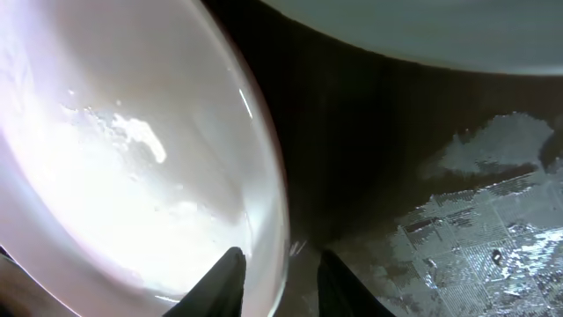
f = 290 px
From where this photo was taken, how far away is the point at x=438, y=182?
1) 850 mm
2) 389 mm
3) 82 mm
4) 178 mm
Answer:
3
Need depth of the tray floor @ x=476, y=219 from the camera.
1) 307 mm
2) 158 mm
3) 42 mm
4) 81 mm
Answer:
4
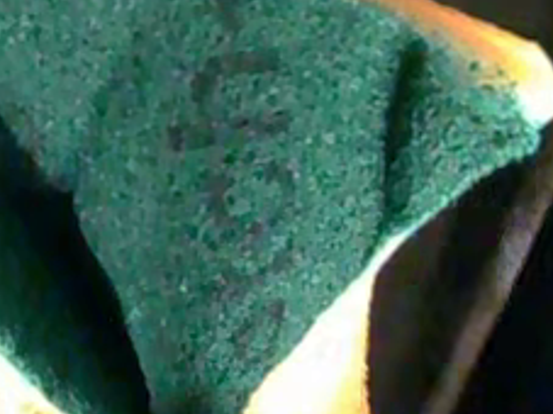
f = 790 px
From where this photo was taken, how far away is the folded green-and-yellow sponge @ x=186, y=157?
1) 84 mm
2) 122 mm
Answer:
1
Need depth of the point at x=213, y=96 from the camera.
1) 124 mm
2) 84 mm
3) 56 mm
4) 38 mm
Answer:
2
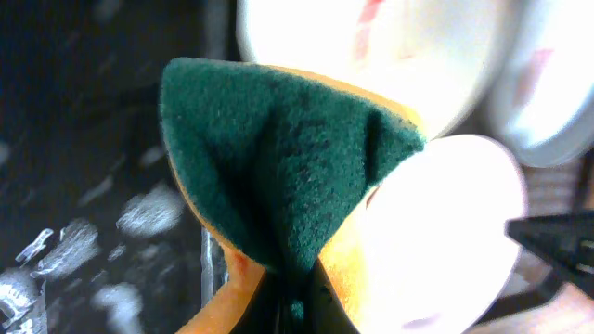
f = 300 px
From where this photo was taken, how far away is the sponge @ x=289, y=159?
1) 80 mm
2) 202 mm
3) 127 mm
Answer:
1
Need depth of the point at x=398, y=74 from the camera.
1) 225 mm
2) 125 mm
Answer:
1
